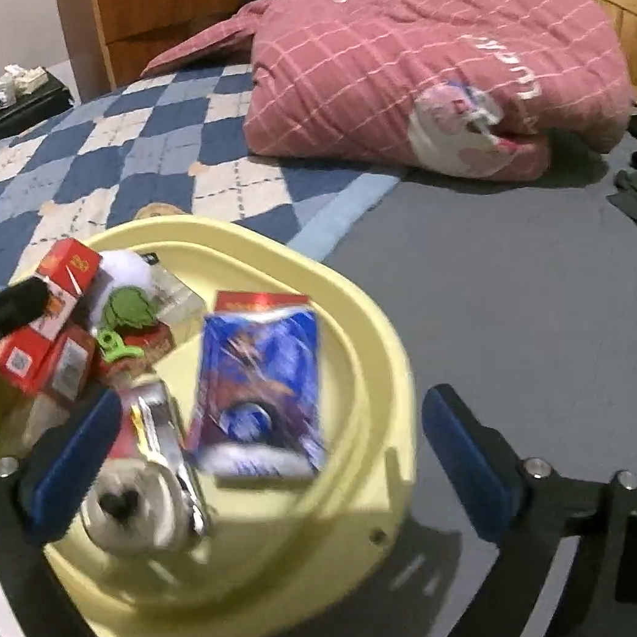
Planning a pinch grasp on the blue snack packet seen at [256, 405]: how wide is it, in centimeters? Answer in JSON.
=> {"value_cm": 5.9}
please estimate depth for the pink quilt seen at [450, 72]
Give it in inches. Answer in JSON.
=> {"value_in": 11.0}
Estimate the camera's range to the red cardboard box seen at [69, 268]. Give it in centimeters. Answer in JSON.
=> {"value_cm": 18.5}
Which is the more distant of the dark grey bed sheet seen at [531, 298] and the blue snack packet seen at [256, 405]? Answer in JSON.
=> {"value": "dark grey bed sheet"}
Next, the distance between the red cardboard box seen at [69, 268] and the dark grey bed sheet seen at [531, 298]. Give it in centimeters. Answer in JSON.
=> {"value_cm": 32.9}
